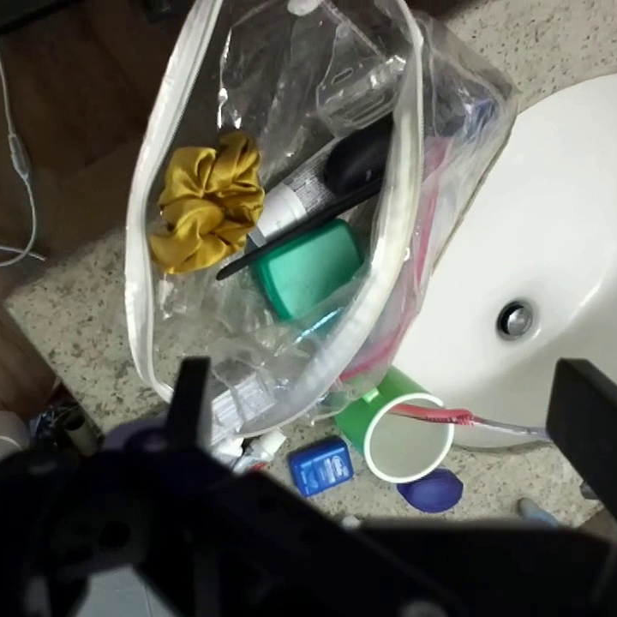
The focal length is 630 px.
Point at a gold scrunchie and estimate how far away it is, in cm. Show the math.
Pixel: (212, 195)
Opposite edges: (194, 269), (227, 135)
Apparent size = sqrt((227 - 194)**2 + (269 - 135)**2) = 138 px
Actual size ~ 8.6 cm
Distance = focal length * actual size / apparent size = 630 * 8.6 / 138 = 39.3 cm
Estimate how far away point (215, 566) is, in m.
0.10
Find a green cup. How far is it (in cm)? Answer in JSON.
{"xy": [403, 444], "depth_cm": 50.2}
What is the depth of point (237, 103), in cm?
39.7
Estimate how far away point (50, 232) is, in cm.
125.0
